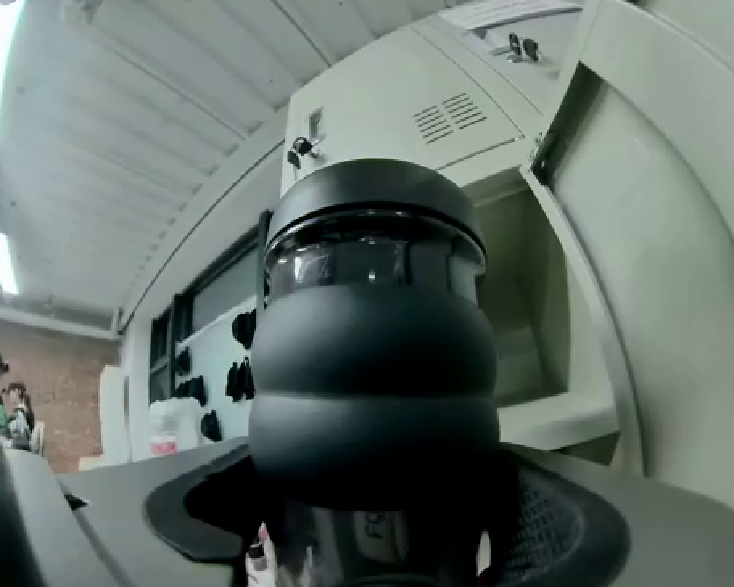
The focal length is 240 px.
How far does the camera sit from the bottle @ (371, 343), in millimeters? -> 70 mm
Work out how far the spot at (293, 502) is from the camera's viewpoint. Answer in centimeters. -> 6.9 cm
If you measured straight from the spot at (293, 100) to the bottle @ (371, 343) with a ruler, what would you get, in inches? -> 25.1 in
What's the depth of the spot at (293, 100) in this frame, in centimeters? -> 47.9 cm
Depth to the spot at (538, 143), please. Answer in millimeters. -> 150 mm
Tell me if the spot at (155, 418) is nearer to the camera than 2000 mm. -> yes
